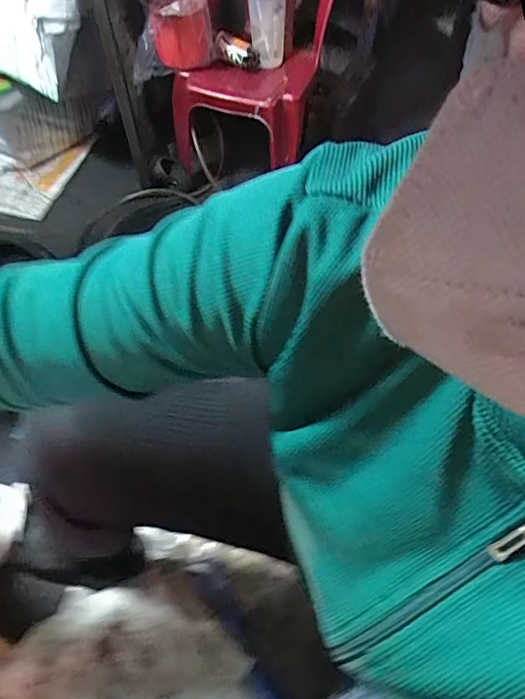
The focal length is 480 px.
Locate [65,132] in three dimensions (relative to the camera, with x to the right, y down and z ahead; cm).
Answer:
(-55.7, -61.2, 133.4)

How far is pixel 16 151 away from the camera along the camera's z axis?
4.246 ft

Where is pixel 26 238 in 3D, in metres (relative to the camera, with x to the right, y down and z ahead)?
(-0.534, -0.252, 1.074)

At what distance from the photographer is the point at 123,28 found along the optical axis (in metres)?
1.059

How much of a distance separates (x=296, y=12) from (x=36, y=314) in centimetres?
135.6

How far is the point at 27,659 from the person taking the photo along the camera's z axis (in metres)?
0.536

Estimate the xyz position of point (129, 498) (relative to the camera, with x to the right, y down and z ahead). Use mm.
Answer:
(-135, 150, 485)

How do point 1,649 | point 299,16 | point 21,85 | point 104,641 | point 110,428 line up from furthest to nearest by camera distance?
point 299,16, point 21,85, point 1,649, point 104,641, point 110,428

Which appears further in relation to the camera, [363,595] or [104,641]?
[104,641]

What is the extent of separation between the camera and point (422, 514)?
229 millimetres

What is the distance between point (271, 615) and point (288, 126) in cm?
108.3

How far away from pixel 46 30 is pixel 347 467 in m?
1.128

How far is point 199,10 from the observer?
3.805 feet

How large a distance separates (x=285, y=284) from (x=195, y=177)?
130.9 centimetres

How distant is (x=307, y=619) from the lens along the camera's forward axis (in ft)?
2.587

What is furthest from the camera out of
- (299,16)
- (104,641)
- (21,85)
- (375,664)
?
(299,16)

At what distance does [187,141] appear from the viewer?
130.2cm

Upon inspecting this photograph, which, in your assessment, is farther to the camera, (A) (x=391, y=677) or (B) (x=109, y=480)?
(B) (x=109, y=480)

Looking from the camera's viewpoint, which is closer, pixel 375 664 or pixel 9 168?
pixel 375 664

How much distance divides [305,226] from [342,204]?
0.018 m

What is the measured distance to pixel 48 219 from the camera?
1.268 meters

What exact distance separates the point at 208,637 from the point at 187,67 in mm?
1248

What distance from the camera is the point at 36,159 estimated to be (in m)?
1.335
